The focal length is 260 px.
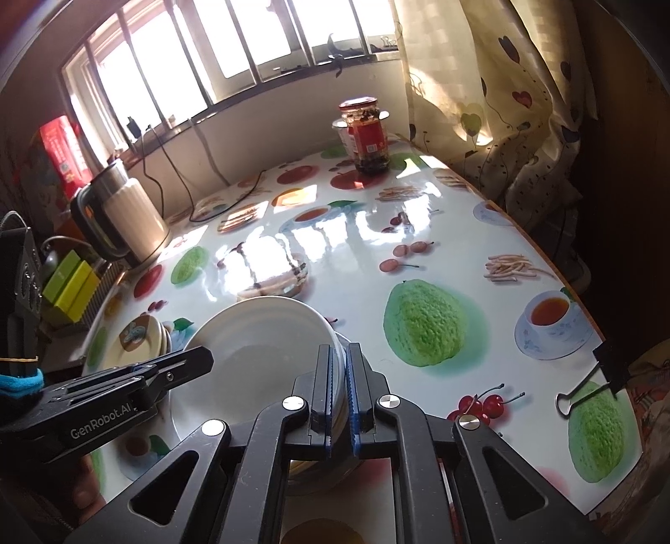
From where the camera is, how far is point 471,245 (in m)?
0.252

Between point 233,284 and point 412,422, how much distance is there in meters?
0.300

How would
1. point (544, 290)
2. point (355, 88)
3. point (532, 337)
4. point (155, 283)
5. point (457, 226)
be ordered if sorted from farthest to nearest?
point (355, 88) → point (155, 283) → point (457, 226) → point (544, 290) → point (532, 337)

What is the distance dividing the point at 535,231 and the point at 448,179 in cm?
30.4

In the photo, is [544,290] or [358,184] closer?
[544,290]

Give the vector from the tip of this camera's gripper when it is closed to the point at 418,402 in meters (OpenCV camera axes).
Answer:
(0.062, 0.051, 0.041)

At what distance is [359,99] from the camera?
0.349 m

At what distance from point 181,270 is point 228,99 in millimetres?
448

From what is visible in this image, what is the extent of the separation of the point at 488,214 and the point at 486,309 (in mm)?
145

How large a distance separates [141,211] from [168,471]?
0.549 m

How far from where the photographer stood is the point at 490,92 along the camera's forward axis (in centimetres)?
35.8

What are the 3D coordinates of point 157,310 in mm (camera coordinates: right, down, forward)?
(-278, 41, 334)

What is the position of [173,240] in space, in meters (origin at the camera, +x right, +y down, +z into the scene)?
(-0.358, -0.098, 0.488)

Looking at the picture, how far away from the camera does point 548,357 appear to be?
0.499 feet

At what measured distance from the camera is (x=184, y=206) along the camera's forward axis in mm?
627

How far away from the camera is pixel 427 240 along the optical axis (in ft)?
0.908

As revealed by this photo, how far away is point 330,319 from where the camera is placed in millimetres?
243

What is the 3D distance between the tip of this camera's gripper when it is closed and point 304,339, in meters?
0.025

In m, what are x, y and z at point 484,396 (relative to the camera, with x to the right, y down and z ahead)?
(0.112, 0.083, 0.156)

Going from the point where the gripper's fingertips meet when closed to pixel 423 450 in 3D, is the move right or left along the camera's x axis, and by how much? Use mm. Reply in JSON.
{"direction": "right", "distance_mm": 22}

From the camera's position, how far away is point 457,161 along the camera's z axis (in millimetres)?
480

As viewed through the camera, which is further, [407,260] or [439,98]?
[439,98]

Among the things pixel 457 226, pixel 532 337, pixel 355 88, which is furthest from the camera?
pixel 355 88

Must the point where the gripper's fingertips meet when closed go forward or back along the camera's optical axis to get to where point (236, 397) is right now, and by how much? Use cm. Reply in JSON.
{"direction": "forward", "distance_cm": 2.0}

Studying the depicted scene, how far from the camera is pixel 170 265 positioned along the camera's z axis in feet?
1.358

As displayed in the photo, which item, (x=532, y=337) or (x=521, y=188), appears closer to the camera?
(x=532, y=337)

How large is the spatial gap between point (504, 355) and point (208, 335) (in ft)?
0.727
